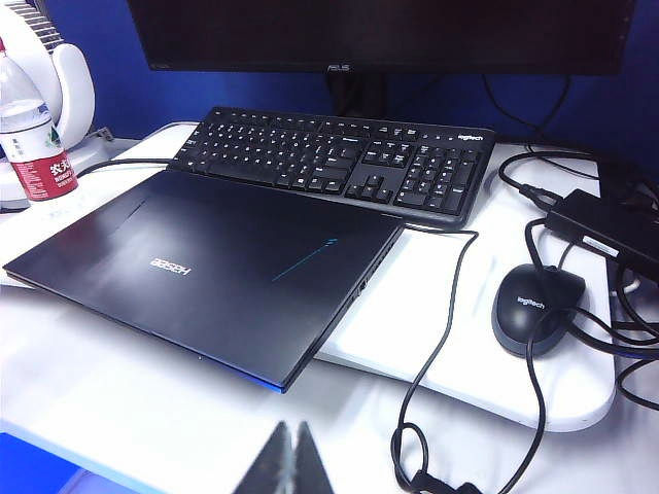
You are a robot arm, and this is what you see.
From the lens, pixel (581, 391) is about 336 millimeters away.
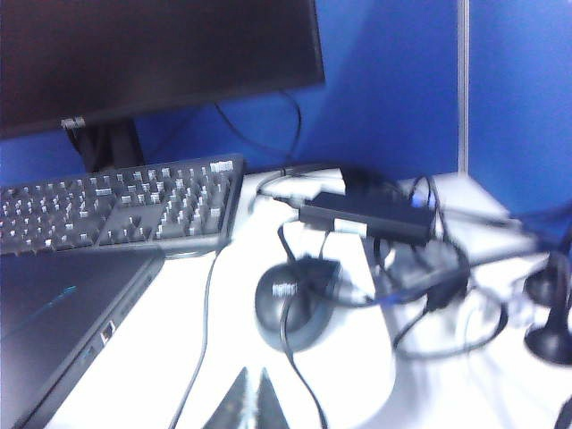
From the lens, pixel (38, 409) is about 241 millimeters away.
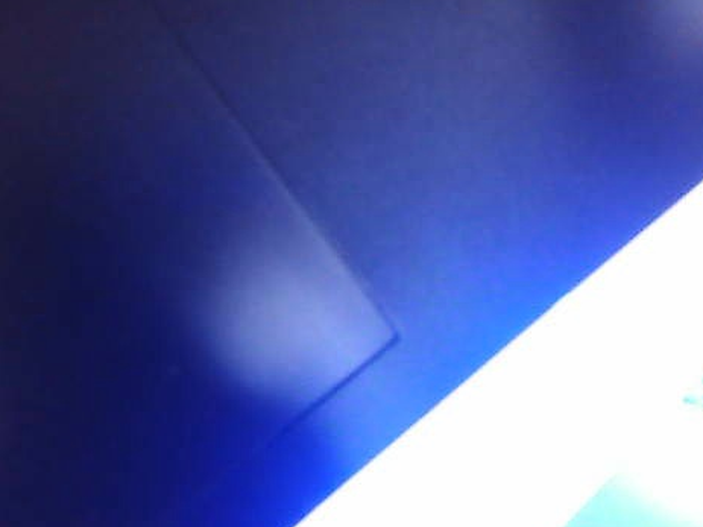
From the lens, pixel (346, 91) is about 91 millimeters away.
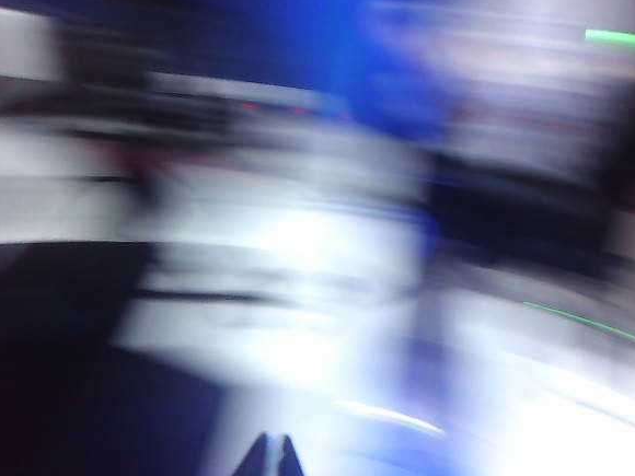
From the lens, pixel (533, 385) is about 426 millimeters away.
